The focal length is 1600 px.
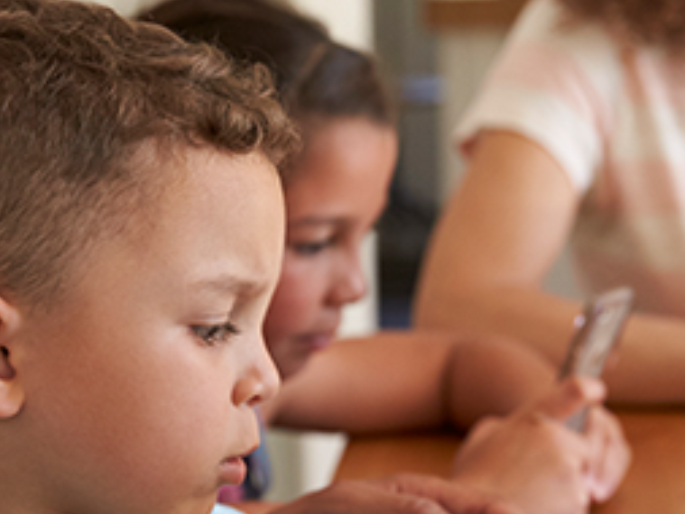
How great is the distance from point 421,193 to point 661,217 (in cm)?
412

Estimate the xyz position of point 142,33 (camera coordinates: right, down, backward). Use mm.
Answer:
(-89, -99, -705)

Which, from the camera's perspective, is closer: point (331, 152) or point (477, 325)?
point (331, 152)

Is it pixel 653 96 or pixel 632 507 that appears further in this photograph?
pixel 653 96

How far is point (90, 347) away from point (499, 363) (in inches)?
28.5

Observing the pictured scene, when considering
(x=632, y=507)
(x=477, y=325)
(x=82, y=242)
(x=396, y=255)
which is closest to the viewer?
(x=82, y=242)

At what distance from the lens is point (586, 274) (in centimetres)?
182

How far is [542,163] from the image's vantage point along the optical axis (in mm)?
1645

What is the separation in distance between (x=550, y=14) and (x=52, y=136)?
1.20 metres

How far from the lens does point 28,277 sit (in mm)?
638

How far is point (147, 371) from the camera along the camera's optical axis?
2.10 feet

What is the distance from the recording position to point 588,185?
1742 mm

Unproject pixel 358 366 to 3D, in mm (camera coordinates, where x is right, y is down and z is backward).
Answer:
(14, 93, -1359)

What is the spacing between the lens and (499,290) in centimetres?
156

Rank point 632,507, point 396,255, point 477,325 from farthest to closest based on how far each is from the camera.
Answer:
point 396,255 → point 477,325 → point 632,507

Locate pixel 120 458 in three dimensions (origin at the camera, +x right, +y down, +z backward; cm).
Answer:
(-9, 8, -64)

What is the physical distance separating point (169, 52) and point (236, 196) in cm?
7

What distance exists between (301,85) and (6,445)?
0.55 meters

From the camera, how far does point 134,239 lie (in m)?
0.64

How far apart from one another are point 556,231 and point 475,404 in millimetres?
366

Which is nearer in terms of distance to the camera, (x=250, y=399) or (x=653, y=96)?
(x=250, y=399)

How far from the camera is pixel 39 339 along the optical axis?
639 millimetres

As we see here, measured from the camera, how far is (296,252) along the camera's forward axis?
114 cm
